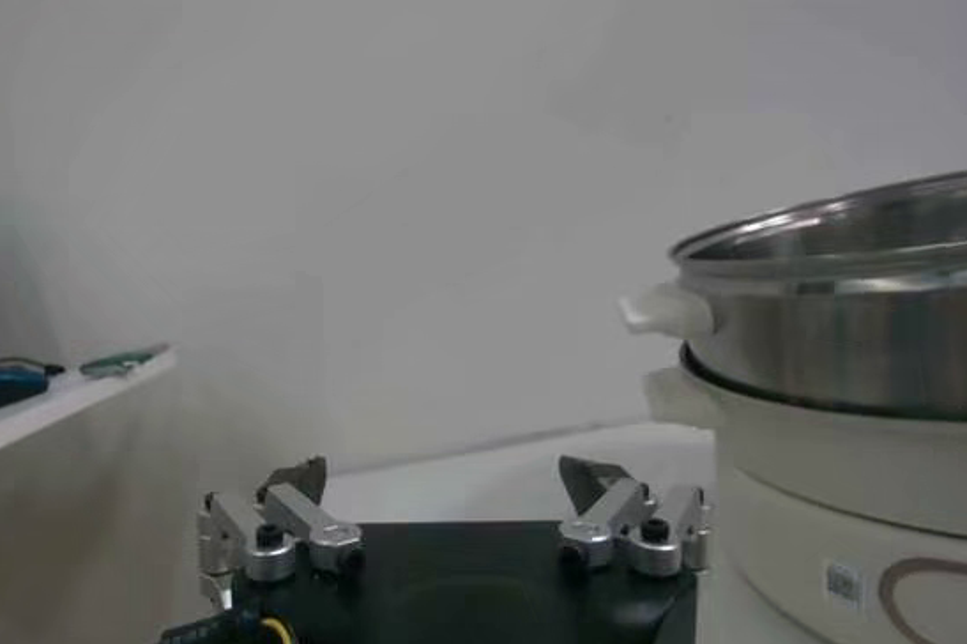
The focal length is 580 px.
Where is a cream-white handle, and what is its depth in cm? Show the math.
Location: (669, 310)
Edges: (619, 303), (713, 316)
Apparent size = √((713 - 619)² + (316 - 303)²) = 95 px
True size ≈ 6.1 cm
Depth = focal length × true size / apparent size = 580 × 6.1 / 95 = 37.2 cm
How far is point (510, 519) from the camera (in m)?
0.533
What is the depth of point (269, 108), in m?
0.693
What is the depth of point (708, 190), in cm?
62.4
